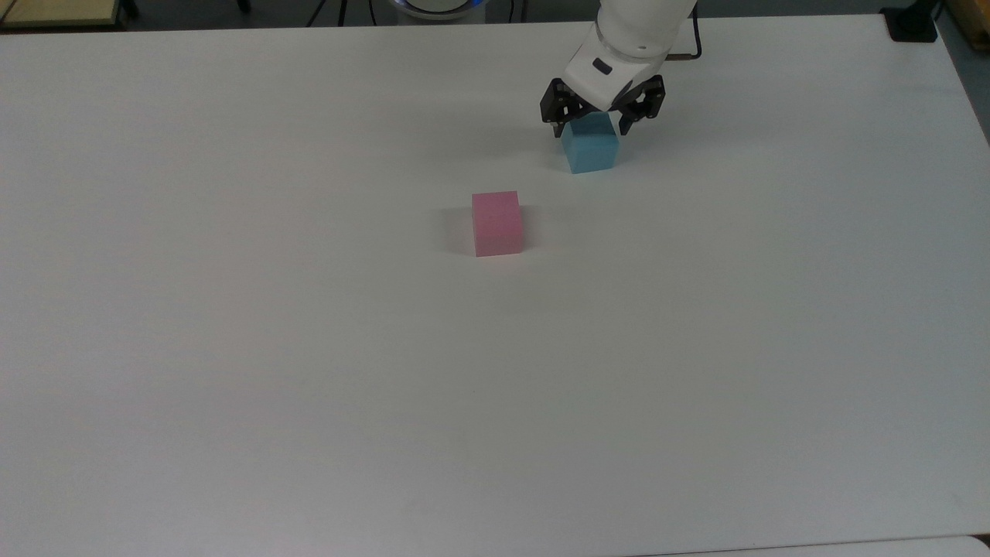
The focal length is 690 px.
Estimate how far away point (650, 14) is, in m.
0.668
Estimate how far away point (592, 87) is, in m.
0.734
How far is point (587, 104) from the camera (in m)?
0.859
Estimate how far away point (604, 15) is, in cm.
72.2
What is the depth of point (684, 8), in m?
0.668
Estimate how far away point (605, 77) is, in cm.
73.3
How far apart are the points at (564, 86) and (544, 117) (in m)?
0.052
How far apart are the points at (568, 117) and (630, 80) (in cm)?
15.7
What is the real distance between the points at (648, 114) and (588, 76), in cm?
19.5
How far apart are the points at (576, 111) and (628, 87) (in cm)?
12.5
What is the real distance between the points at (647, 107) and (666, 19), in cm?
22.1
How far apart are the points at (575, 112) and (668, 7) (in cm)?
22.8
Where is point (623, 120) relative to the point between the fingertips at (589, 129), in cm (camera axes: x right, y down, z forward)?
4.5, -1.1, -0.8
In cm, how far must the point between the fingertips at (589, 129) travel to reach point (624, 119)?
4.8
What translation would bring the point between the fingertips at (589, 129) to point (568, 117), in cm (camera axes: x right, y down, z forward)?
-3.5, -0.2, -5.8
